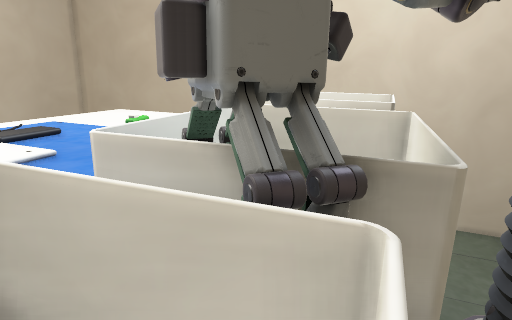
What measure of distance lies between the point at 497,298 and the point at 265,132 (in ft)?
2.212

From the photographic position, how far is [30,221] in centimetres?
16.2

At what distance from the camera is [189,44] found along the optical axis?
15.7 centimetres

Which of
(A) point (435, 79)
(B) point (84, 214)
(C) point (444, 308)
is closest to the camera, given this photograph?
(B) point (84, 214)

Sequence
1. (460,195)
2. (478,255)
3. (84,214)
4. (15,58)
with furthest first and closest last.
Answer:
(15,58)
(478,255)
(460,195)
(84,214)

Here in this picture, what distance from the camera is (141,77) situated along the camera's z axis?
2.597 metres

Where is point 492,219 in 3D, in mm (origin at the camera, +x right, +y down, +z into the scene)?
(1378, 347, 1911)

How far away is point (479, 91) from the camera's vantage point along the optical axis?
1793mm

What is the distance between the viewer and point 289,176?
12.9 cm

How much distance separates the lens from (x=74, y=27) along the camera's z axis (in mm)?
2732

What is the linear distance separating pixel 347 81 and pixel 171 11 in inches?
79.58

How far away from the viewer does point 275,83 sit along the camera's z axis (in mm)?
153

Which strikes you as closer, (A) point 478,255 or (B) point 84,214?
(B) point 84,214

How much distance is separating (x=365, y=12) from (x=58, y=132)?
5.828 feet

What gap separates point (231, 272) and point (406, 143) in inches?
15.51

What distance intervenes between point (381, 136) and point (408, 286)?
0.299 m

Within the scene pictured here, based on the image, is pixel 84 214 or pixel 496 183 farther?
pixel 496 183

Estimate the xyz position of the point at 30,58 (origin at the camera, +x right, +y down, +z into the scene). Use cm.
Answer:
(-167.3, -75.3, 243.2)

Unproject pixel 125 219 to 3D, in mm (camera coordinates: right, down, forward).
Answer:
(-55, 25, 138)

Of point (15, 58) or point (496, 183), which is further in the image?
point (15, 58)

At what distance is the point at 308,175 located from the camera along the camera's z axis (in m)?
0.143

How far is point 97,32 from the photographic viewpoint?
265.6 centimetres

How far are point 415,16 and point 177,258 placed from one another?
2.099 metres
